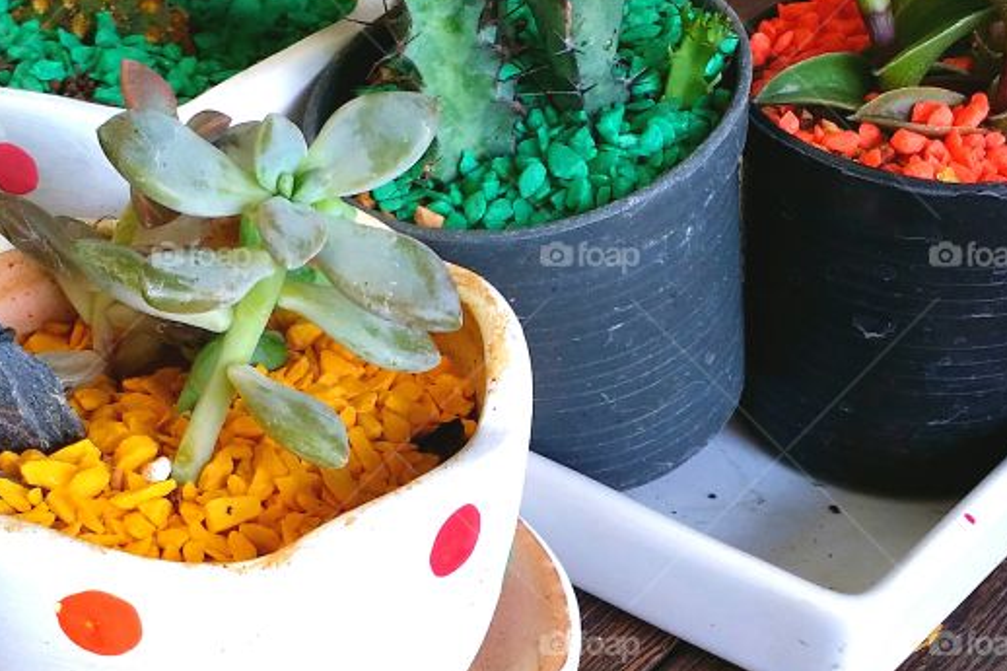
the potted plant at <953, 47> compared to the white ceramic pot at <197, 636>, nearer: the white ceramic pot
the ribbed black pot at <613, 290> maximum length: 0.085 m
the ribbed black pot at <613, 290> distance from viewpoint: 0.501 m
